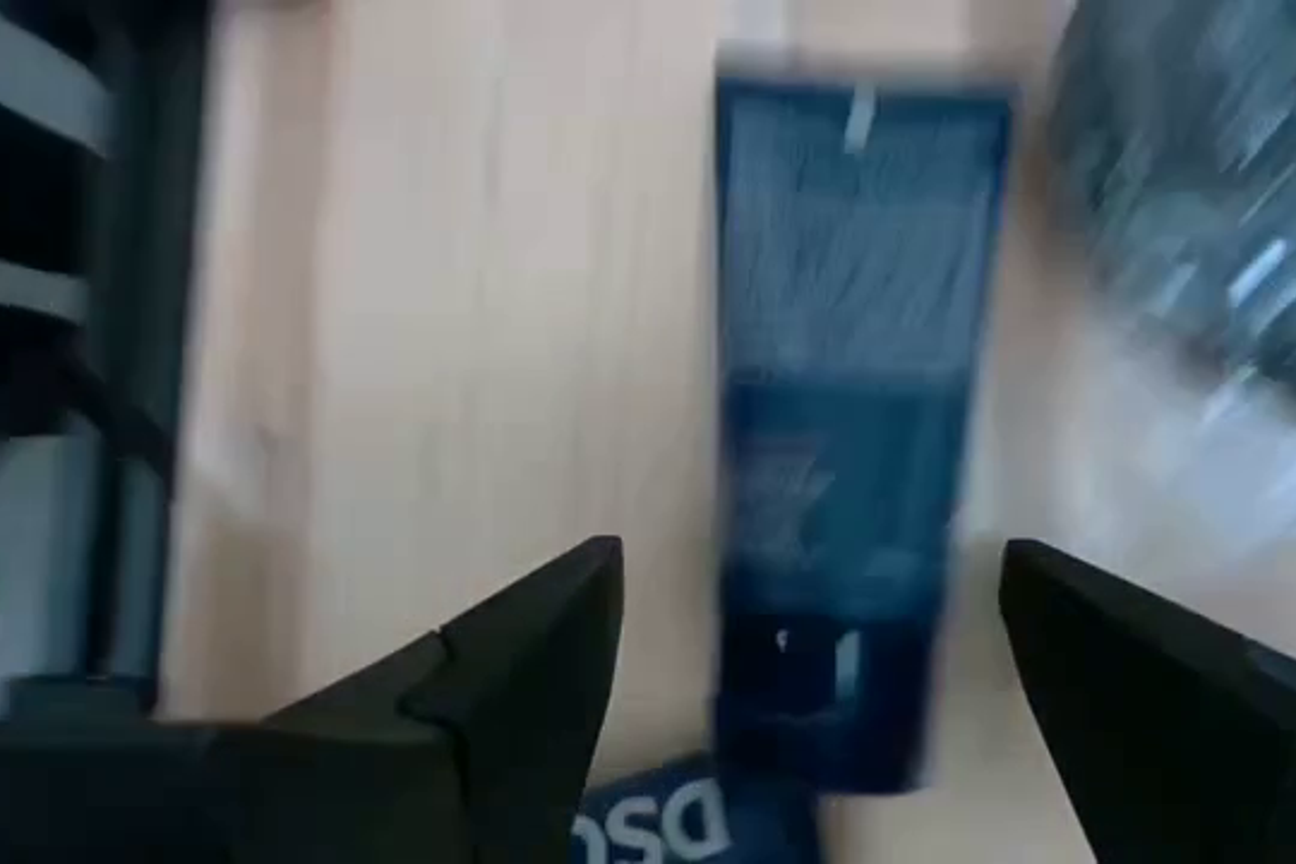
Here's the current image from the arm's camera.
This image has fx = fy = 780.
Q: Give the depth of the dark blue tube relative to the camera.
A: 3.9 in
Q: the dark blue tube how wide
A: 1.3 in
